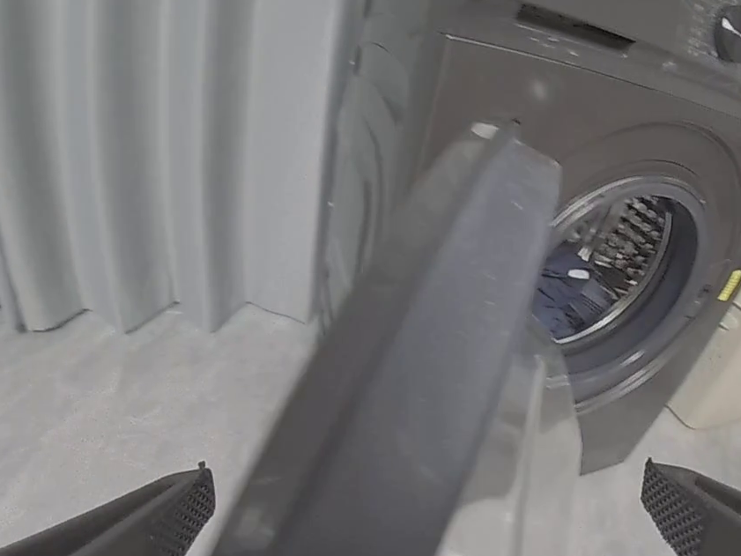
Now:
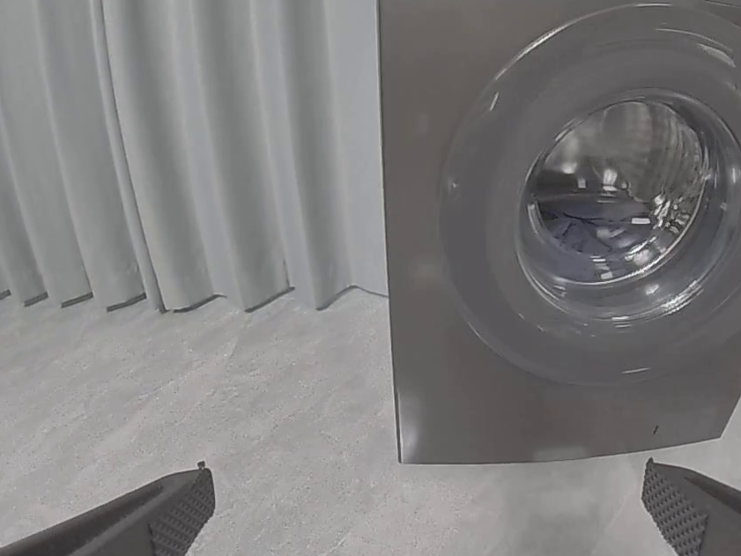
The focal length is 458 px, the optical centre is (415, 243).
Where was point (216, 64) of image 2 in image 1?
[114, 36]
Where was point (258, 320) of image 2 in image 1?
[141, 342]
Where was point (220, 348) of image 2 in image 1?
[103, 381]
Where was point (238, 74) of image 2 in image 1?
[138, 50]
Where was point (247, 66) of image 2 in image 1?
[150, 41]
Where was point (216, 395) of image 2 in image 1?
[110, 446]
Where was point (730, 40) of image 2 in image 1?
[734, 151]
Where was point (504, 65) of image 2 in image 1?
[552, 156]
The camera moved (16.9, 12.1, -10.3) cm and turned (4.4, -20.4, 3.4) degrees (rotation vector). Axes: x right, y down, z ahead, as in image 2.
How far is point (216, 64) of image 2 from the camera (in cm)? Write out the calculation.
Match in image 1: (114, 36)
Lens distortion: too large to triangulate
Depth by eye ≈ 91.3 cm
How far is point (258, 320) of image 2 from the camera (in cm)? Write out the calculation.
Match in image 1: (141, 342)
Lens distortion: too large to triangulate
Depth by eye ≈ 114.5 cm
